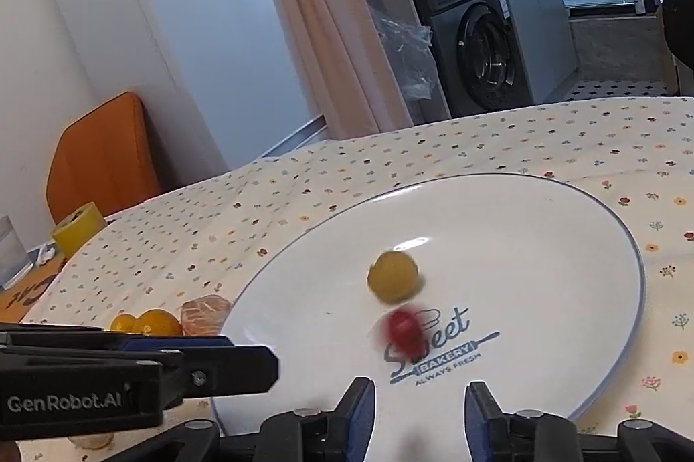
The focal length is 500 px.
Q: Would it be correct to say the small red fruit at (401, 329) sits farther from the lens than the orange chair at (102, 151)?
A: no
Q: In a top-bottom mirrored copy of this photo, which side shows the yellow roll at (77, 227), right or left?
A: left
Q: Suppose the robot wants the yellow roll at (77, 227) to leave its view as fast as possible. Should it rotate the camera left or right?
A: right
Q: If the picture loses rows of pixels from its top, does the small red fruit at (401, 329) outlast the orange chair at (102, 151)?
A: yes
Q: If the gripper were lined up over the orange chair at (102, 151) but meant to reach the yellow-green round fruit at (394, 274), which way should it shift in the image, left or right?
A: right
